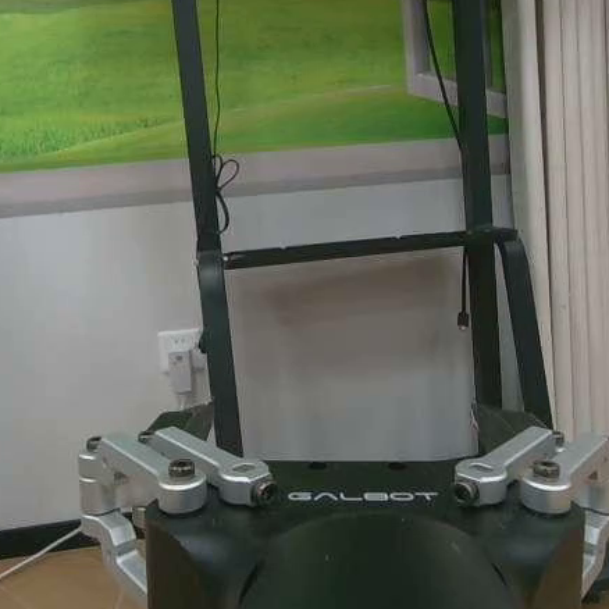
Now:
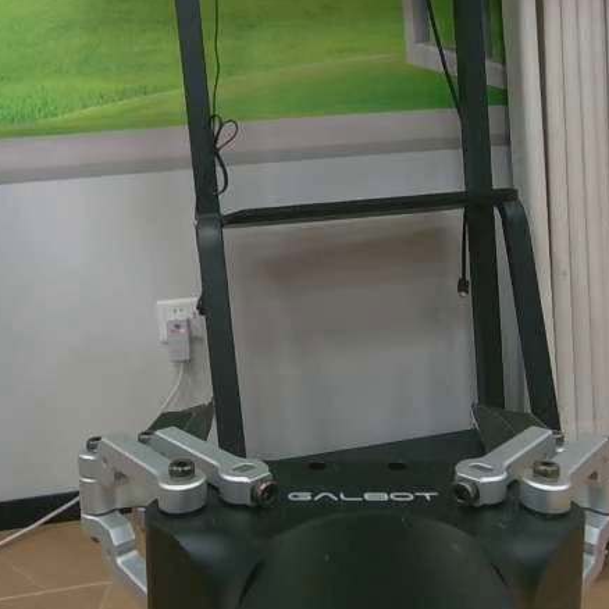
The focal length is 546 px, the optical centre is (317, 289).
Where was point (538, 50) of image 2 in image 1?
[539, 84]
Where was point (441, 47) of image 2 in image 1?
[441, 78]
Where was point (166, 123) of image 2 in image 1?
[166, 155]
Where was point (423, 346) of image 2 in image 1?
[423, 374]
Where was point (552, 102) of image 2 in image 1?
[552, 136]
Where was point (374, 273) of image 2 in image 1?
[374, 302]
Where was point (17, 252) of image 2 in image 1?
[19, 284]
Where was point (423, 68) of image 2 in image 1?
[423, 98]
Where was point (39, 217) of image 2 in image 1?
[41, 250]
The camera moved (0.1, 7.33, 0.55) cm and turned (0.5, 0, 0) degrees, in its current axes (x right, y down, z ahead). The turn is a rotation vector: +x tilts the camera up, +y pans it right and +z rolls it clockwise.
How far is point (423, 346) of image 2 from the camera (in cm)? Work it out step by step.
In image 1: (423, 374)
Lens distortion: small
Corrected for the turn = (423, 374) rotated by (-0.5, 0, 0) degrees = (423, 379)
Disparity in y = 379 - 346 = 33 px
Pixels from centre = 379 - 289 = 90 px
Depth = (focal length * move down - pixels from centre * move ahead) / disparity = (546 * 7.33 - 90 * 0.55) / 33 = (4002.18 - 49.5) / 33 = 3952.68 / 33 = 119.8 cm
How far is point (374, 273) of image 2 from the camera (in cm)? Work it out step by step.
In image 1: (374, 302)
Lens distortion: small
Corrected for the turn = (374, 302) rotated by (-0.5, 0, 0) degrees = (374, 307)
Disparity in y = 307 - 273 = 34 px
Pixels from centre = 307 - 289 = 18 px
Depth = (focal length * move down - pixels from centre * move ahead) / disparity = (546 * 7.33 - 18 * 0.55) / 34 = (4002.18 - 9.9) / 34 = 3992.28 / 34 = 117.4 cm
